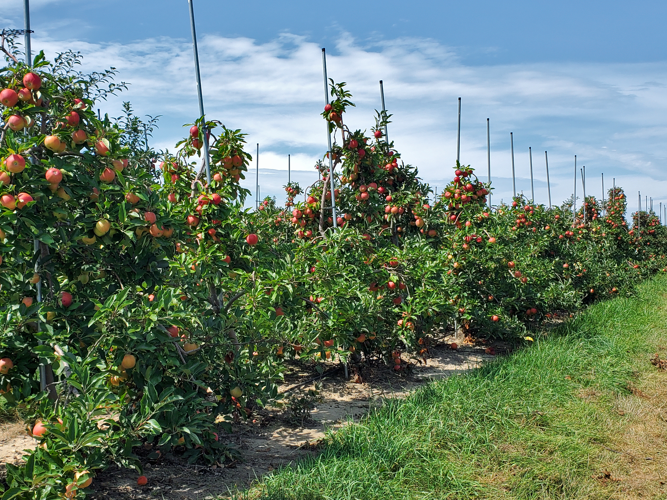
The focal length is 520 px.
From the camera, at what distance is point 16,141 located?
2540 millimetres

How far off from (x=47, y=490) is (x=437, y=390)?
302cm

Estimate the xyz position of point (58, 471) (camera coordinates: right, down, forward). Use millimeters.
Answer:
(-1100, 886, 2059)

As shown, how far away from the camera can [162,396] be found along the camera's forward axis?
8.23 feet

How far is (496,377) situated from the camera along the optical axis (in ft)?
15.2

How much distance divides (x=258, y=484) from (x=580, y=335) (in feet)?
16.6

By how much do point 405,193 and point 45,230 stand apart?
4.27 metres

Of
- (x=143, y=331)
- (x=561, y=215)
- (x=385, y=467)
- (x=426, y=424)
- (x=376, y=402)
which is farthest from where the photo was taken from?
(x=561, y=215)

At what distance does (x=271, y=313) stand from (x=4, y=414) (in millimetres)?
2304

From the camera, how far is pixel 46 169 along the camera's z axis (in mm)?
2585

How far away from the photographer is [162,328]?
101 inches

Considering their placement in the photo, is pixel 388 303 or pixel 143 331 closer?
pixel 143 331

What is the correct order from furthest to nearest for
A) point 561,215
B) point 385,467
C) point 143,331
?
point 561,215
point 385,467
point 143,331

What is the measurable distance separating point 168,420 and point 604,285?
30.4 feet

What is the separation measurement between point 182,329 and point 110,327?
52 centimetres

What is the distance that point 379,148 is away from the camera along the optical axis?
20.5ft

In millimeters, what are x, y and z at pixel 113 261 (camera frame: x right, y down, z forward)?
(-1219, 62, 2860)

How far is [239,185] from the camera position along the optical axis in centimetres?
424

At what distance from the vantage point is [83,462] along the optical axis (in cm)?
215

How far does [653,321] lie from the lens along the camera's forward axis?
7743 mm

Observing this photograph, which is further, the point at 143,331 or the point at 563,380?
the point at 563,380

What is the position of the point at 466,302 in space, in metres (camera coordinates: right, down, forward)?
(1.48, 0.58, 5.91)
